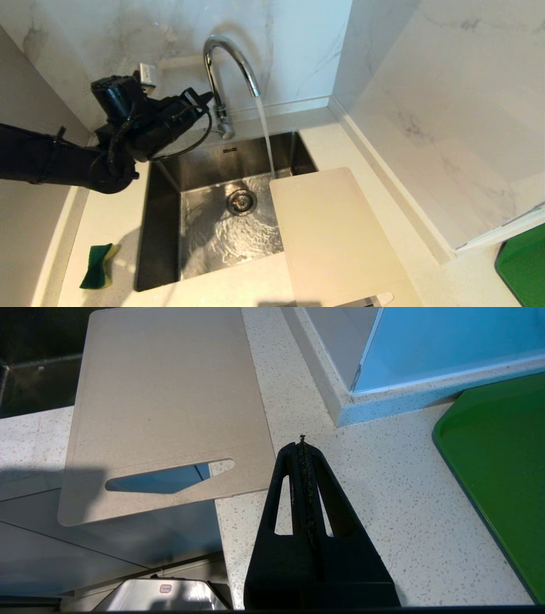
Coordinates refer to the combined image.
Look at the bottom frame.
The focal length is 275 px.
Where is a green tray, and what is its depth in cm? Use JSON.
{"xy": [502, 469], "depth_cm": 33.2}
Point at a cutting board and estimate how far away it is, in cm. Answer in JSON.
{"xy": [166, 405], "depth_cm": 37.4}
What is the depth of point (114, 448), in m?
0.341
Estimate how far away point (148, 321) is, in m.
0.455
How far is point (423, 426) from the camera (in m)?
0.362
